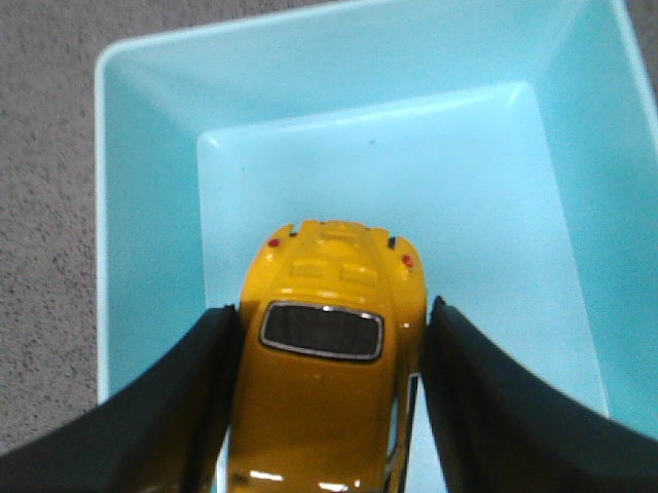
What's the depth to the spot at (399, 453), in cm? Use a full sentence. In camera coordinates, the spot at (399, 453) has a depth of 10.8 cm.
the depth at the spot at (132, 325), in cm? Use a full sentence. The distance between the lens and the spot at (132, 325) is 23.6 cm.
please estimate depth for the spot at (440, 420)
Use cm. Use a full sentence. The depth of the spot at (440, 420) is 10.6 cm.
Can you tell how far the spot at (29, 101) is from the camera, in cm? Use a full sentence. The spot at (29, 101) sits 37.1 cm from the camera.
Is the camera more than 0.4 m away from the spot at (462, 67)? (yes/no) no
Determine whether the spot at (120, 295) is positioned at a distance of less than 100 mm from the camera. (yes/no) no
